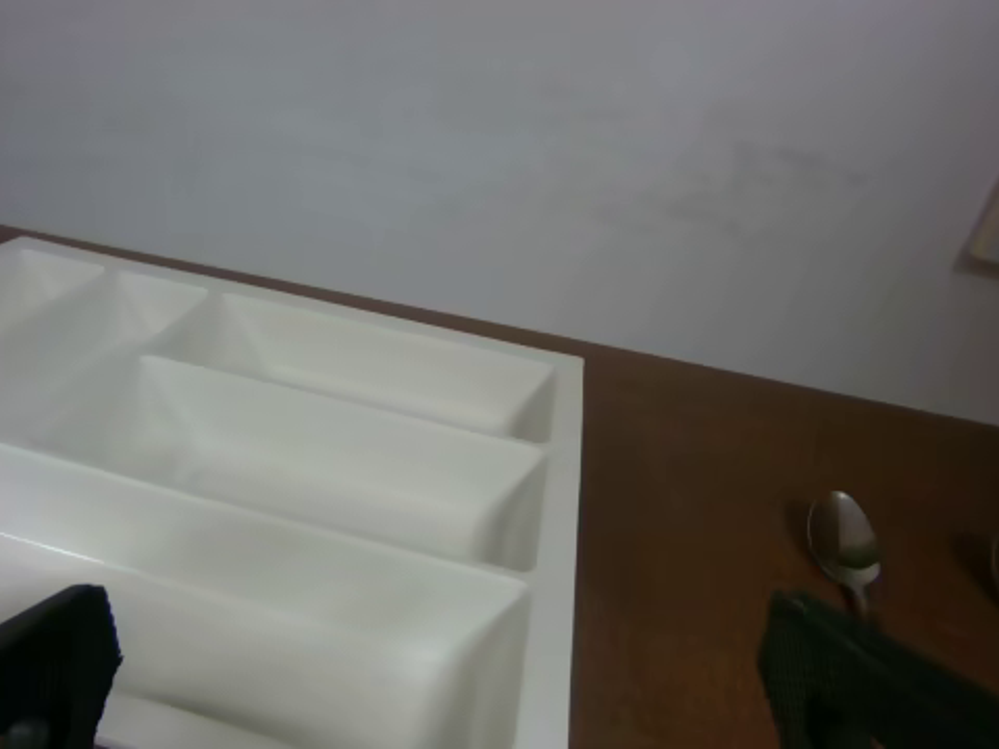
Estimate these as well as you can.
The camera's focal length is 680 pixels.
(1) After going 400 mm forward, am I still short of the shiny metal spoon @ (841, 539)?
Solution: no
(2) Please say if the shiny metal spoon @ (841, 539) is on the left or right of the tool.
Solution: right
